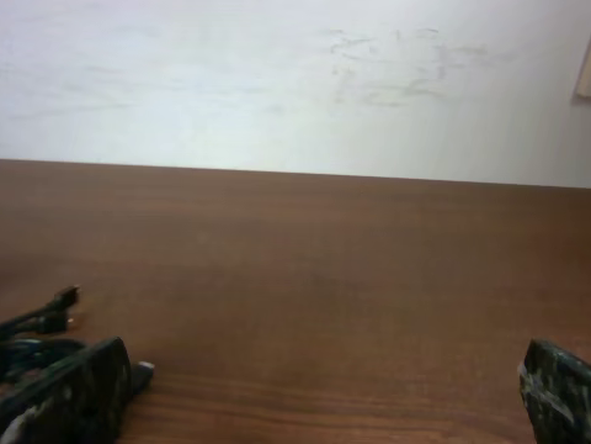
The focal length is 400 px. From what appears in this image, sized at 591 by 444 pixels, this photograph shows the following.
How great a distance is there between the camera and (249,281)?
39.9 centimetres

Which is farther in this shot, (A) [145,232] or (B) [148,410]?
(A) [145,232]

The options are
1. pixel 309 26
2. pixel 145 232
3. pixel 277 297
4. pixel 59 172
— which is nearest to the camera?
pixel 277 297

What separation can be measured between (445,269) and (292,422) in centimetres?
22.9

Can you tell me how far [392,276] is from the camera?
15.77 inches

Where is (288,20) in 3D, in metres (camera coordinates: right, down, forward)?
(-0.008, -0.265, 0.524)

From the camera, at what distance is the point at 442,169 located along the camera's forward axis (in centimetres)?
59.7

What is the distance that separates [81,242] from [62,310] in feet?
0.403

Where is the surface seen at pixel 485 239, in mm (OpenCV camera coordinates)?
(227, 21, 459)

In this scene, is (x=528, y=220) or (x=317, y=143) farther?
(x=317, y=143)

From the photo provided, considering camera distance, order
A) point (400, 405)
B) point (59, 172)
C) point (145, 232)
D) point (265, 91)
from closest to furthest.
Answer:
point (400, 405) → point (145, 232) → point (265, 91) → point (59, 172)

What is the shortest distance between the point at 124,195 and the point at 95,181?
72mm

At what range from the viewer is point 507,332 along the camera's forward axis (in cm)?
33.1

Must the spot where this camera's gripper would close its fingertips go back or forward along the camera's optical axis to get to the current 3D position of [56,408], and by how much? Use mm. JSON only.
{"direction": "back", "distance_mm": 21}

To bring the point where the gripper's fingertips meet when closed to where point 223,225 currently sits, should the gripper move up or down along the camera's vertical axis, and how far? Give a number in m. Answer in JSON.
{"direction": "up", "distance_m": 0.031}

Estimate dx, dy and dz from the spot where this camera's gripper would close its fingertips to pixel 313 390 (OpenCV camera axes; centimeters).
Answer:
(0.6, 8.7, 19.4)

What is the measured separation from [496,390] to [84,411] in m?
0.288

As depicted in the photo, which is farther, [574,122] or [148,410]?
[574,122]

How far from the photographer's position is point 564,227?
48.0cm

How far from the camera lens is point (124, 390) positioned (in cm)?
9.7

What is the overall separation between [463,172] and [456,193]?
4.8 centimetres

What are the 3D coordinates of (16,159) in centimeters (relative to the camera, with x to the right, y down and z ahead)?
(-45.1, -10.2, 68.3)

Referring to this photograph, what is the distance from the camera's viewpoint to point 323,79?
0.555 m

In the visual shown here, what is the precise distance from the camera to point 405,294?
1.237 feet

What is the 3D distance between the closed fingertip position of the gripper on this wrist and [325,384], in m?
0.215

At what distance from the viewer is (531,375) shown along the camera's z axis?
8.8 cm
